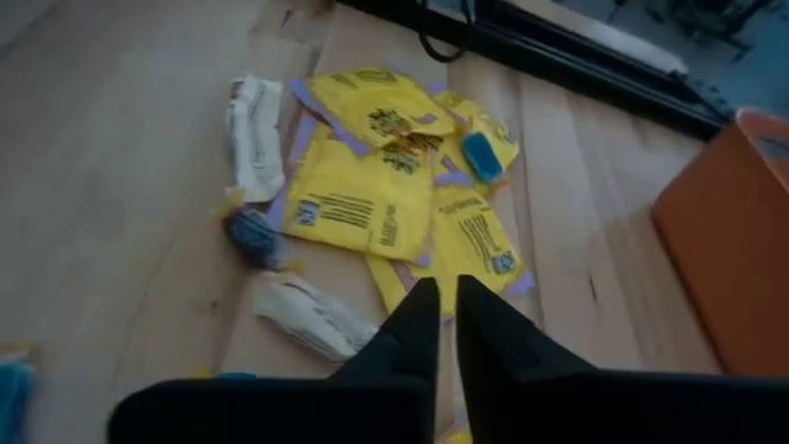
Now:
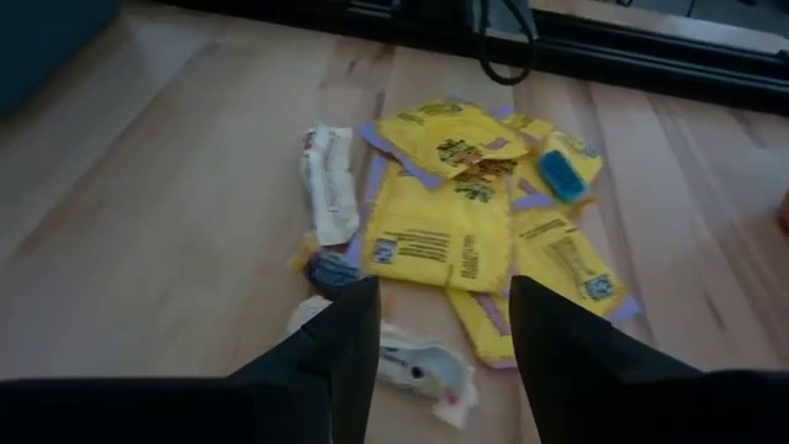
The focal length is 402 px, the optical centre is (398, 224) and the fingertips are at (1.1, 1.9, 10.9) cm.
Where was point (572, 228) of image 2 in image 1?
[486, 207]
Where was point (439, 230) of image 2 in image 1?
[363, 197]
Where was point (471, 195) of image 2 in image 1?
[397, 166]
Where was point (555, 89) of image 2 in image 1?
[486, 73]
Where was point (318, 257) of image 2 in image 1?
[240, 213]
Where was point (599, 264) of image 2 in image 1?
[505, 242]
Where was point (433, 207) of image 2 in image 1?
[359, 174]
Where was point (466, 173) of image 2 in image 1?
[395, 144]
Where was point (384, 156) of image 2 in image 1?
[314, 116]
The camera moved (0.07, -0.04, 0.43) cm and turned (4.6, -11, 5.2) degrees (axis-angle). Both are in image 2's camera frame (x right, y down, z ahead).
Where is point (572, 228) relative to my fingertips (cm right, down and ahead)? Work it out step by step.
In image 1: (486, 207)
Lens distortion: small
With the camera's turn undone = (486, 207) rotated by (-4.6, 11, -5.2) degrees = (571, 227)
Parallax in x = 571 - 572 = -1 px, too small to triangulate
Estimated depth ≈ 19.8 cm
Right of the camera = (x - centre x) * depth / focal length = (572 - 398) * 19.8 / 402 = 8.6 cm
Down from the camera = (y - centre y) * depth / focal length = (228 - 224) * 19.8 / 402 = 0.2 cm
Offset = (right, down, depth) - fingertips = (8.6, 0.2, 19.8) - (1.1, 1.9, 10.9) = (7.5, -1.7, 8.9) cm
Between the fingers? no
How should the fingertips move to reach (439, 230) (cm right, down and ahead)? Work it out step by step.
In image 1: (363, 197)
Lens distortion: small
With the camera's turn undone = (363, 197) rotated by (-4.6, 11, -5.2) degrees = (440, 229)
Parallax in x = 440 - 439 = 1 px, too small to triangulate
Estimated depth ≈ 19.1 cm
Right of the camera = (x - centre x) * depth / focal length = (439 - 398) * 19.1 / 402 = 1.9 cm
Down from the camera = (y - centre y) * depth / focal length = (230 - 224) * 19.1 / 402 = 0.3 cm
Offset = (right, down, depth) - fingertips = (1.9, 0.3, 19.1) - (1.1, 1.9, 10.9) = (0.8, -1.6, 8.2) cm
Between the fingers? no
